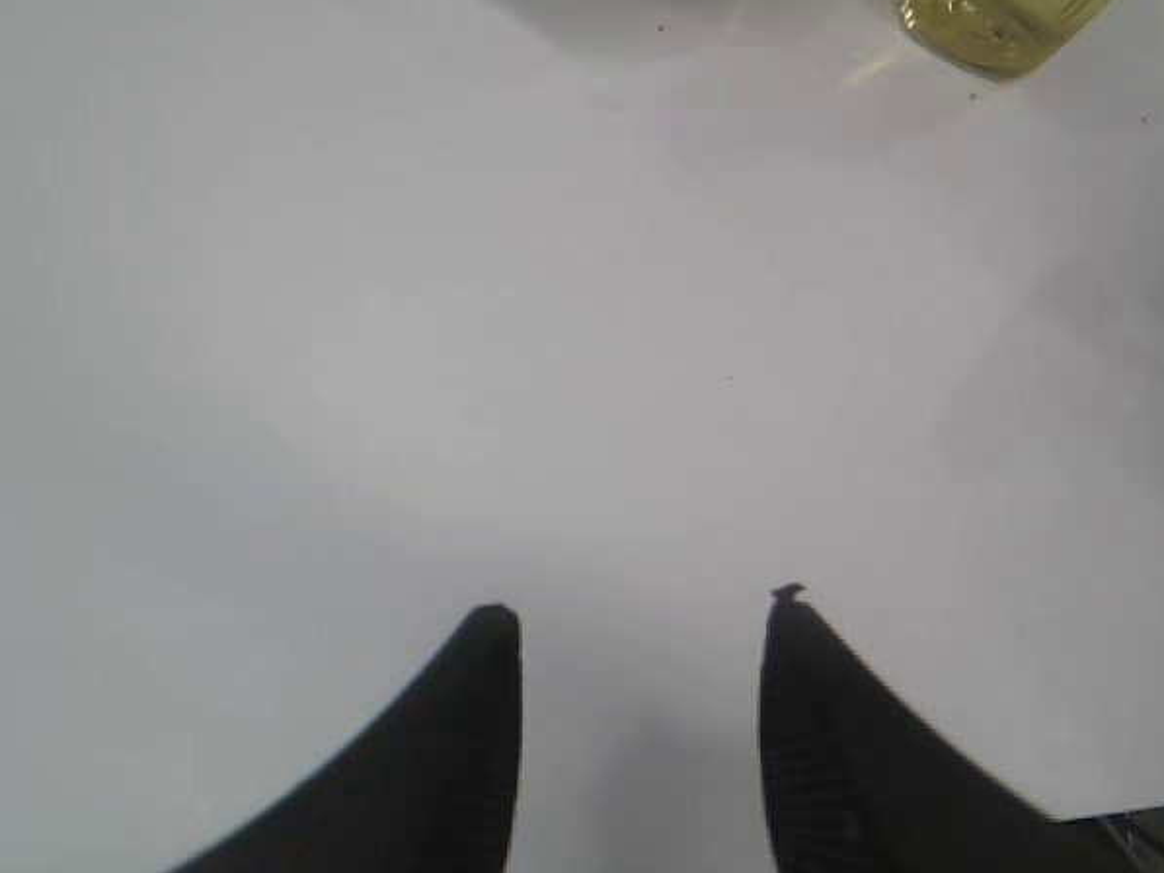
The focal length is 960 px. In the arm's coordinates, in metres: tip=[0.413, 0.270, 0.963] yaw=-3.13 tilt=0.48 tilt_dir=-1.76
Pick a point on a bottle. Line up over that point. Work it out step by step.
Bottle: pixel (999, 28)
Going straight down, the gripper lands at: (571, 578)
Error right in the image ≈ 0.145 m
Error up in the image ≈ 0.189 m
Image right, in the arm's axes = (cos(yaw), sin(yaw)) = (cos(-3.13), sin(-3.13)) = (-1.000, -0.012)
Image up, in the arm's axes = (-sin(yaw), cos(yaw)) = (0.012, -1.000)
Move = error right * image right + error up * image up = 0.145 * (-1.000, -0.012) + 0.189 * (0.012, -1.000) = (-0.143, -0.191) m
Target = tip + move = (0.413, 0.270) + (-0.143, -0.191) = (0.270, 0.079) m
Length of the move = sqrt((-0.143)^2 + (-0.191)^2) = 0.239 m
Already lined up (within 0.02 m)? 0.239 >= 0.02, so no
